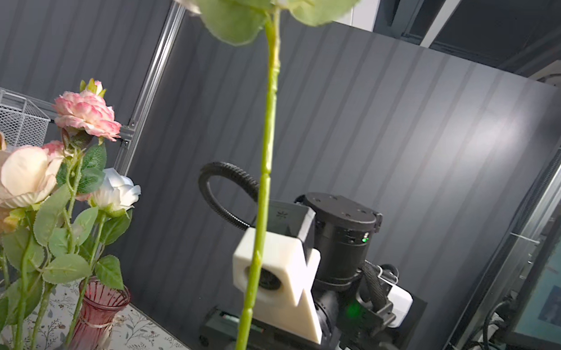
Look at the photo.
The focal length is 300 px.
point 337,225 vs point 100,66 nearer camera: point 337,225
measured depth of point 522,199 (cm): 77.4
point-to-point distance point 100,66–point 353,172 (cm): 70.2
